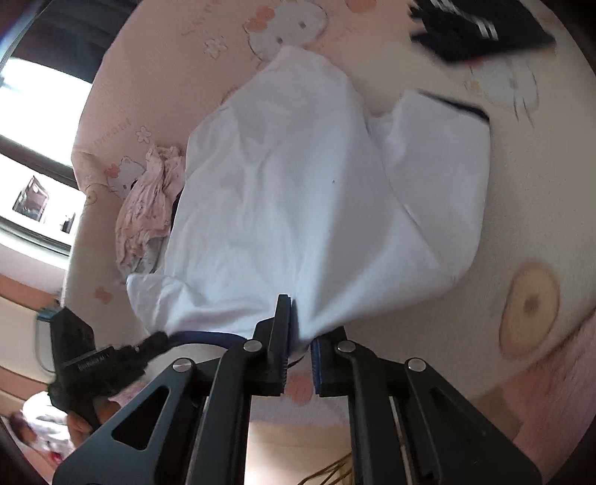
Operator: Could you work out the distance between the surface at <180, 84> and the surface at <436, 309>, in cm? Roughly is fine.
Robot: 55 cm
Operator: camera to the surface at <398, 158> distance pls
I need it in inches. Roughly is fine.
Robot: 6 in
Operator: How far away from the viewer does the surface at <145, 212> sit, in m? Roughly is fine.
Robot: 0.40 m
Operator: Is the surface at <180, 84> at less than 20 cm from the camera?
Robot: no
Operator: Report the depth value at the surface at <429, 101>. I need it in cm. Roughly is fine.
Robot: 15 cm
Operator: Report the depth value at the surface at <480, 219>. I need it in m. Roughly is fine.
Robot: 0.11 m
